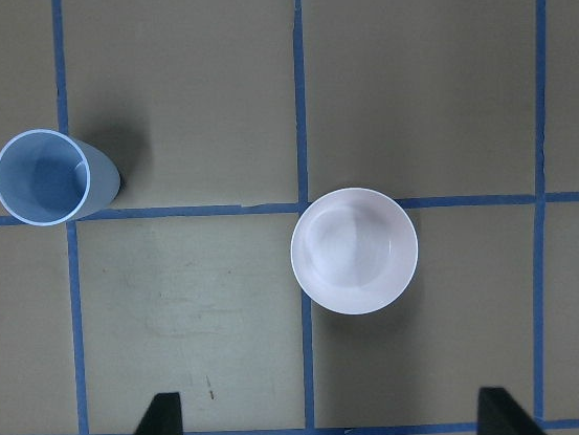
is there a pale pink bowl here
Yep
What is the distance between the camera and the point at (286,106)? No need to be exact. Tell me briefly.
The camera is separated from the point at (286,106) by 49 cm.
